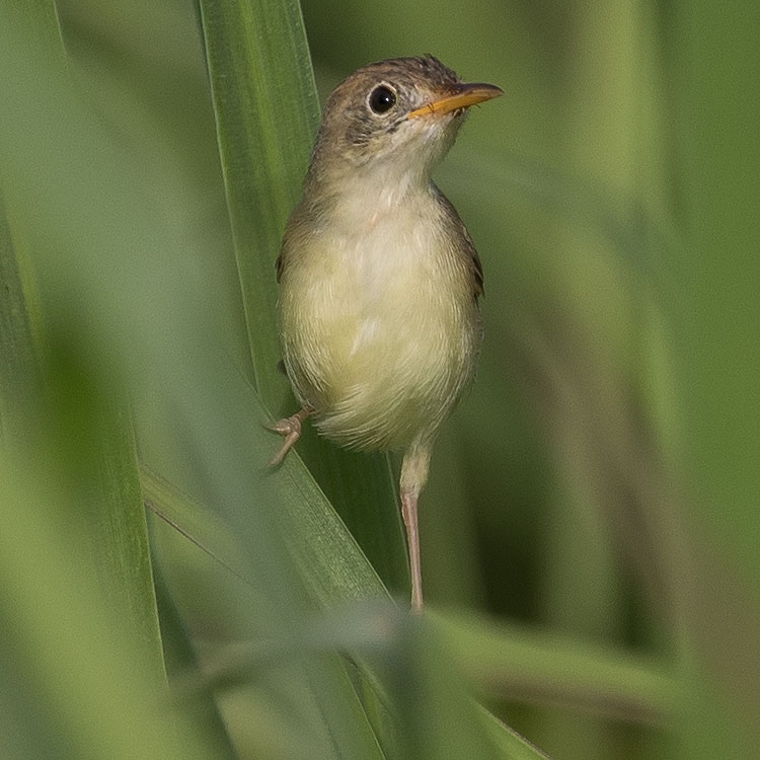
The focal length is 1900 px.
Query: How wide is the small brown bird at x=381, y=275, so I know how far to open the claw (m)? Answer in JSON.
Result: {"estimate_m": 0.030}
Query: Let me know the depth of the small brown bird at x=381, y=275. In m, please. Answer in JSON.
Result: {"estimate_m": 0.281}
